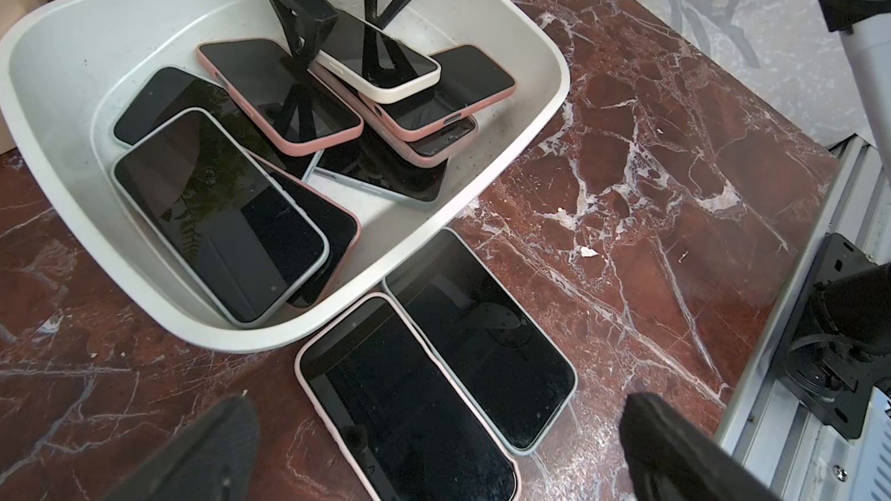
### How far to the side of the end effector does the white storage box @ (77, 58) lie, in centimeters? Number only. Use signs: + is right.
-25.4

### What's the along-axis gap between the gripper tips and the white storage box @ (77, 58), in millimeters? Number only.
222

